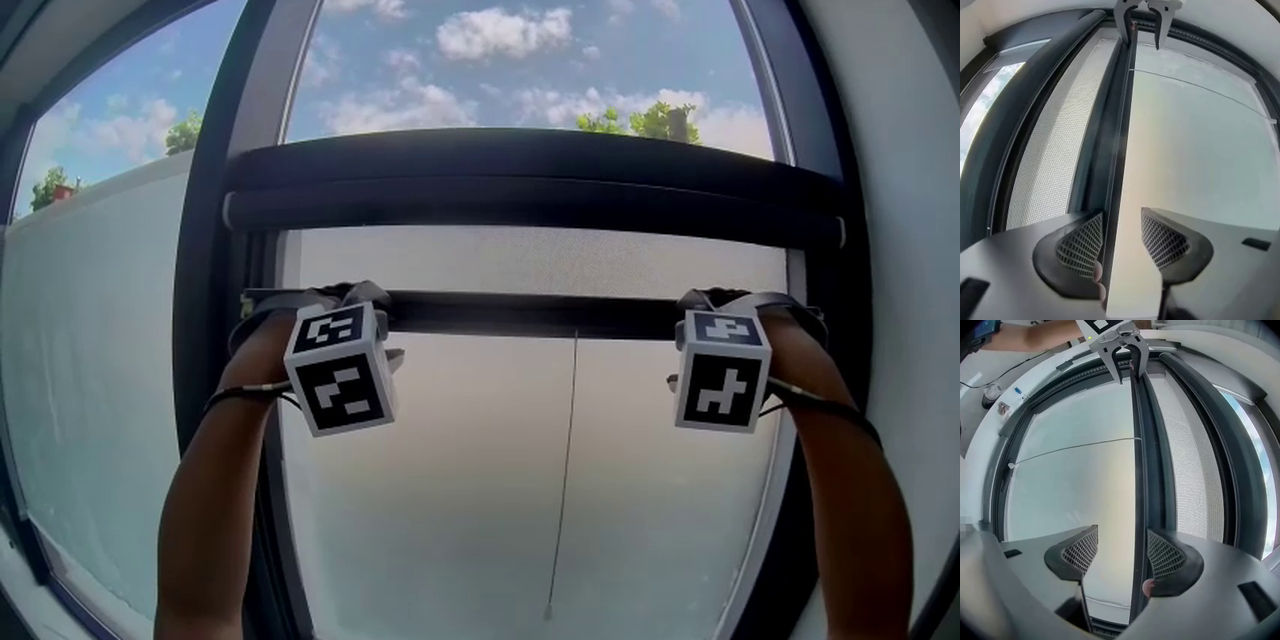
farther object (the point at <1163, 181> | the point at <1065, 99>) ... The point at <1065, 99>
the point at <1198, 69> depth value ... 0.319 m
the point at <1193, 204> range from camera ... 0.182 m
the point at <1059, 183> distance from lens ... 0.180 m
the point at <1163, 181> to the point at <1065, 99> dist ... 0.257 m
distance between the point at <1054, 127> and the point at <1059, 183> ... 0.107 m
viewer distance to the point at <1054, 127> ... 0.207 m
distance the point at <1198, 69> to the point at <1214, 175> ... 0.391 m
